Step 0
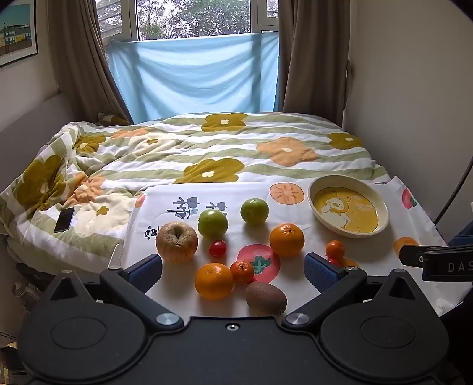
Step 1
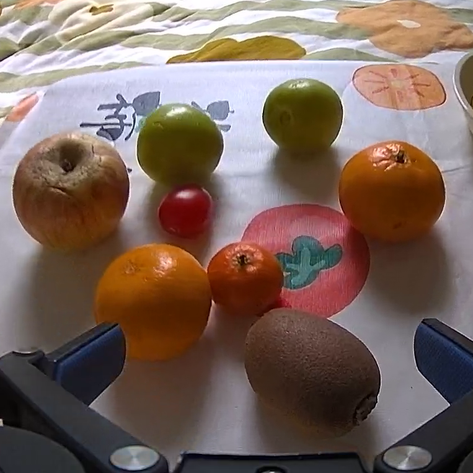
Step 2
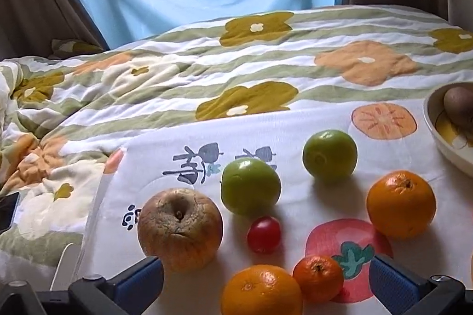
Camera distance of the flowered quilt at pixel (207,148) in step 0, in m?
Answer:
~1.052 m
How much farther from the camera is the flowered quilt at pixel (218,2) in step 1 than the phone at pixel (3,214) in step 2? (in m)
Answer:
0.343 m
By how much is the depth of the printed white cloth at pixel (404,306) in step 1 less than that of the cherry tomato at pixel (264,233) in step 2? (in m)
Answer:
0.047 m
